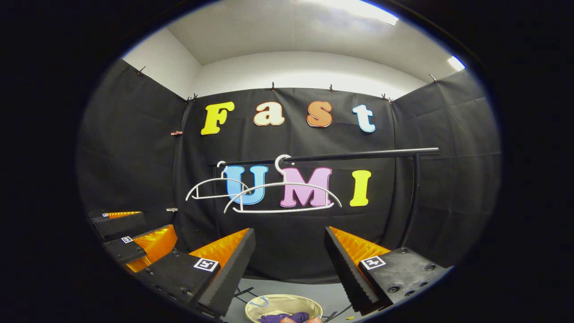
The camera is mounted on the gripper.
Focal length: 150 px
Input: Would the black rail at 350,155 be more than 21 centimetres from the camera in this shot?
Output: Yes.
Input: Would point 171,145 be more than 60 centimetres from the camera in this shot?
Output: Yes.
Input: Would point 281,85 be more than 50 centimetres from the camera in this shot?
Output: Yes.
